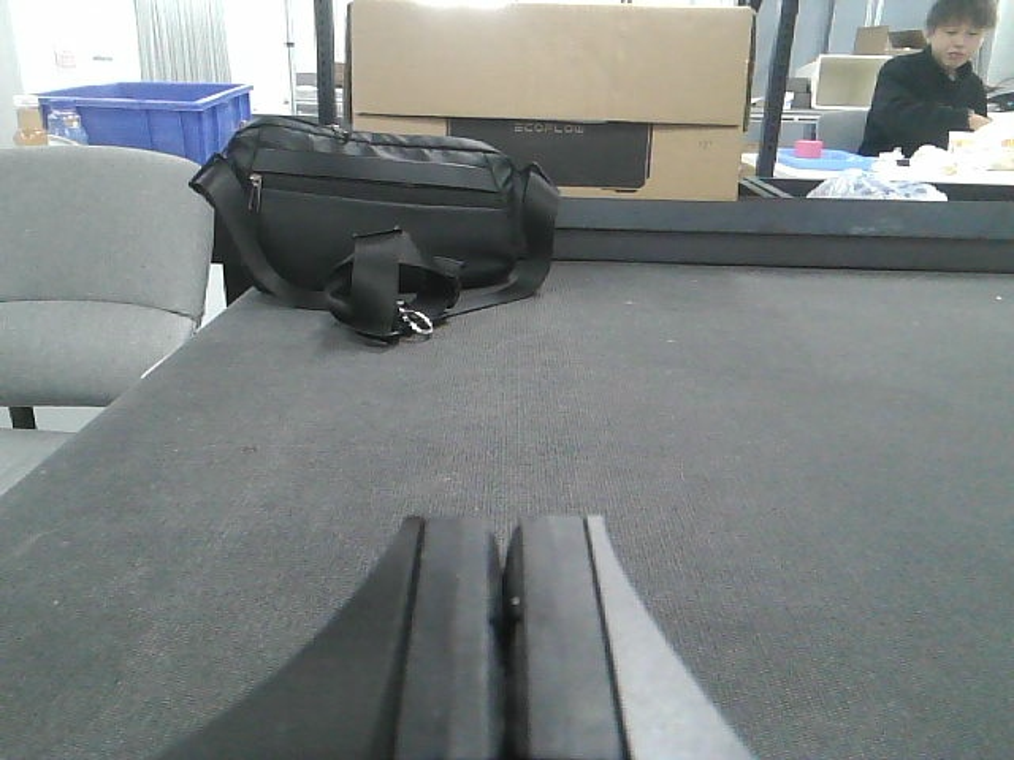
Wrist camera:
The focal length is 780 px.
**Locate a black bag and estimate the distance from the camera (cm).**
381,206, 76.0 cm

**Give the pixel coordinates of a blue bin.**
146,114

